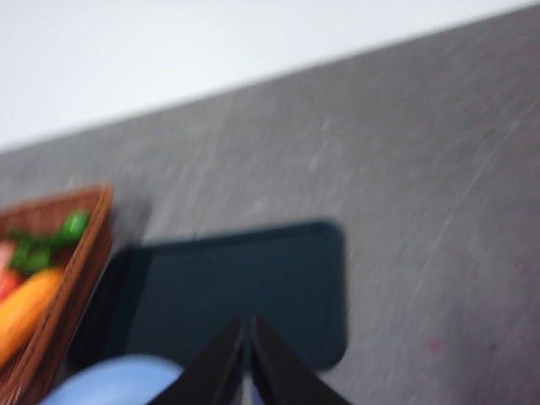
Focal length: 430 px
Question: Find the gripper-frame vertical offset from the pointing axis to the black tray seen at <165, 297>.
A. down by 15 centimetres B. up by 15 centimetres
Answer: A. down by 15 centimetres

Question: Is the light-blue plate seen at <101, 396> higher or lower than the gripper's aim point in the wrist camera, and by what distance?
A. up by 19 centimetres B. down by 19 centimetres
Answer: B. down by 19 centimetres

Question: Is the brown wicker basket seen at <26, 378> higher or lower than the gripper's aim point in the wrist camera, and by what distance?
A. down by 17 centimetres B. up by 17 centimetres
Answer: A. down by 17 centimetres

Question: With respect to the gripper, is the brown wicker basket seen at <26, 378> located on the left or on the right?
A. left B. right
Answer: A. left

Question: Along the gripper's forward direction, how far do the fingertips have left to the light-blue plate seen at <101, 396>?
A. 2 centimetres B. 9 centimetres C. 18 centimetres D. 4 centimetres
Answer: C. 18 centimetres

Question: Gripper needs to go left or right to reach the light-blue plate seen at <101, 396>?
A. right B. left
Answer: B. left

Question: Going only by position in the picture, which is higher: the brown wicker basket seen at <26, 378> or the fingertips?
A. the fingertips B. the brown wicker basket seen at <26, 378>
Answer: A. the fingertips

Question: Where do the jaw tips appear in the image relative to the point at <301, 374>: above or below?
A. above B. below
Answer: A. above

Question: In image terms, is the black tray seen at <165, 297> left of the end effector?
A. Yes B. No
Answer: A. Yes

